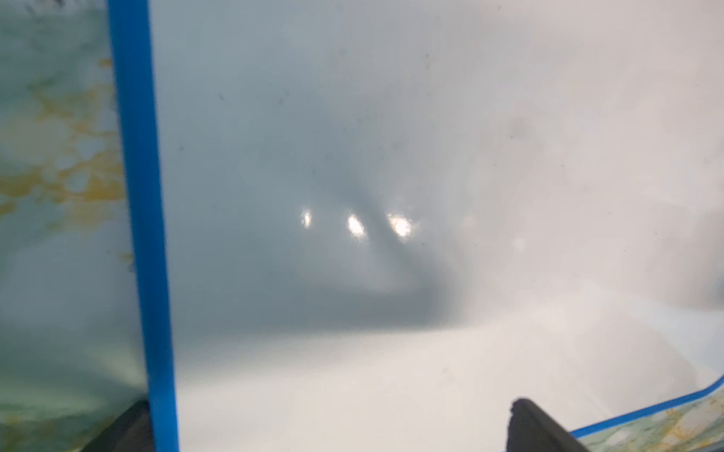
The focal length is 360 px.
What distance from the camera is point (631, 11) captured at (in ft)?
0.273

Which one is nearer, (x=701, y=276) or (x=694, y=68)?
(x=694, y=68)

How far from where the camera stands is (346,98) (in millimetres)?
69

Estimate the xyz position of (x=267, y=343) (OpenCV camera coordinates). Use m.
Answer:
(-0.024, 0.027, 0.089)

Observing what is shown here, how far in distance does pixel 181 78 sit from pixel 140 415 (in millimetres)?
75

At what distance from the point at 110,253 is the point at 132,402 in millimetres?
38

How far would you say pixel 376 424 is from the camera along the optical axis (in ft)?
0.396

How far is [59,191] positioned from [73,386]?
4.2 centimetres

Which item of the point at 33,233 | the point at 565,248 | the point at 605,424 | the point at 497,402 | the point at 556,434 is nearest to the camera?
the point at 33,233

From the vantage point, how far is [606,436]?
19.8 centimetres

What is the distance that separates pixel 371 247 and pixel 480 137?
1.33 inches

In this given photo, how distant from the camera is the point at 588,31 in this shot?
0.082 meters

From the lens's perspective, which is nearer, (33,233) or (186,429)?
(33,233)

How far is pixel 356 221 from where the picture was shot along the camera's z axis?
83mm

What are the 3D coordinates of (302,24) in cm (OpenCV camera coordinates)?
(-1.0, -3.3, 6.1)

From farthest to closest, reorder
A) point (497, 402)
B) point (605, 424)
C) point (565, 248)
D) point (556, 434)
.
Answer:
point (605, 424) → point (497, 402) → point (565, 248) → point (556, 434)

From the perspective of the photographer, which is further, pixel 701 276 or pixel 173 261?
pixel 701 276

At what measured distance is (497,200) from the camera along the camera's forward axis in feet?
0.311

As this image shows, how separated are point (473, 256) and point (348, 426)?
0.063 m

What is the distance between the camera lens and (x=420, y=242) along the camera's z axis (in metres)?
0.093

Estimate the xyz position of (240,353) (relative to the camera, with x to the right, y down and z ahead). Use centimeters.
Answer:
(-3.0, 2.9, 8.7)

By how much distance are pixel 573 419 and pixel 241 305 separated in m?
0.164

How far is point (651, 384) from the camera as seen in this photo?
18.8cm
